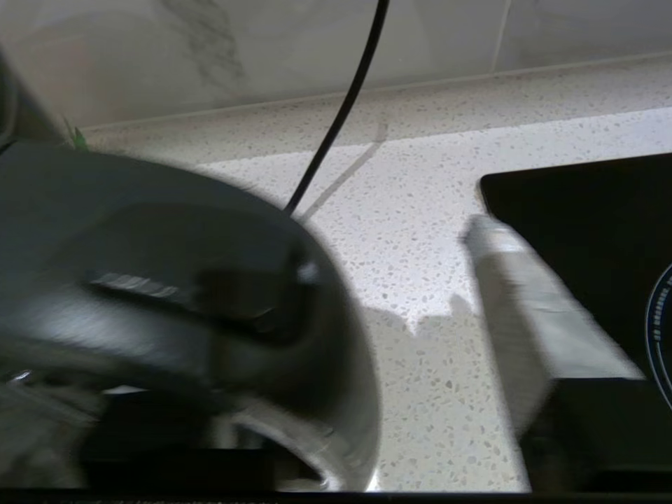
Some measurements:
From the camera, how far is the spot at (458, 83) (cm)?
37.2 cm
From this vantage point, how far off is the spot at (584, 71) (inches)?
14.7 in
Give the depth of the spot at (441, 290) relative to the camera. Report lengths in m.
0.317 m
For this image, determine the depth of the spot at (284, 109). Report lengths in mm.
378 mm
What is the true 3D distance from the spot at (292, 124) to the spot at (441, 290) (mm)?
185 mm
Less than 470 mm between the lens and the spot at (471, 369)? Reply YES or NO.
YES
